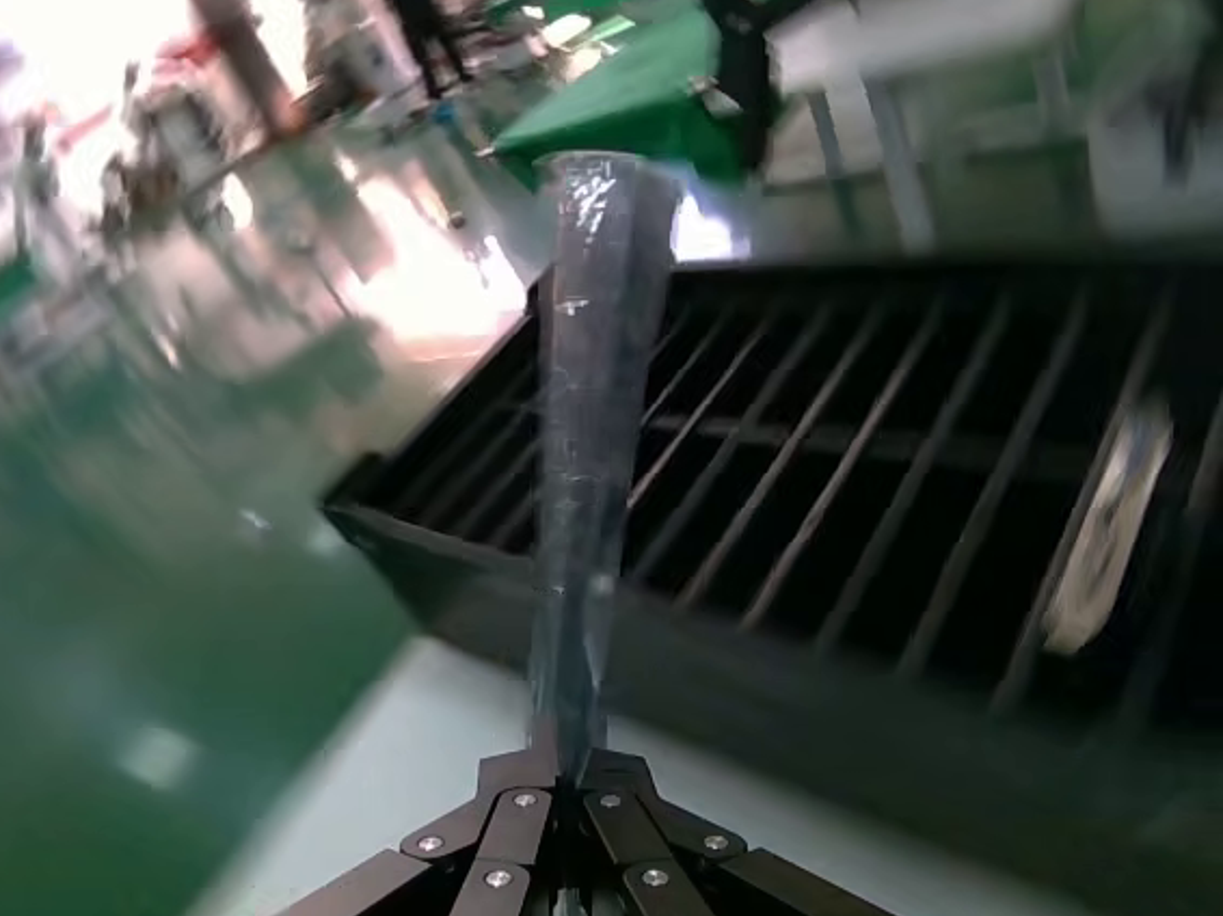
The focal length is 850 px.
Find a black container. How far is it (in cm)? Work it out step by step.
Pixel: (798, 450)
Endpoints: (915, 262), (915, 832)
Size in the image = 832 − 262 = 570 px
Physical size ≈ 33.5 cm
Depth = focal length × physical size / size in the image = 850 × 33.5 / 570 = 50.0 cm
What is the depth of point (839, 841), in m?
0.438
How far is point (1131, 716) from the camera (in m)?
0.311
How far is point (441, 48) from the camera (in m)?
5.514
